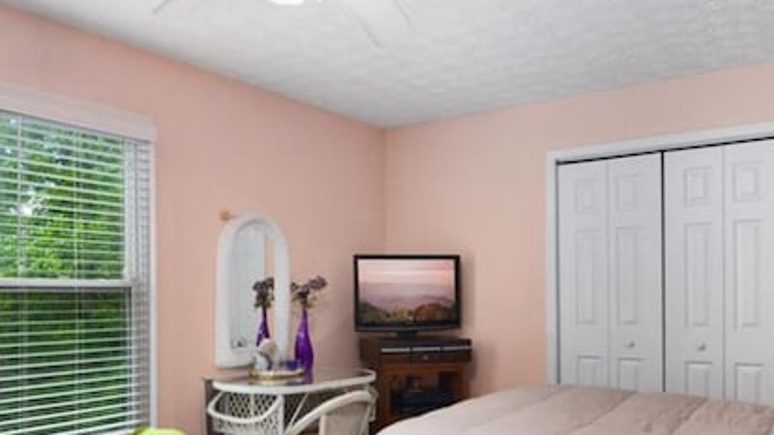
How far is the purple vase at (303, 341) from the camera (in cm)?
394.3
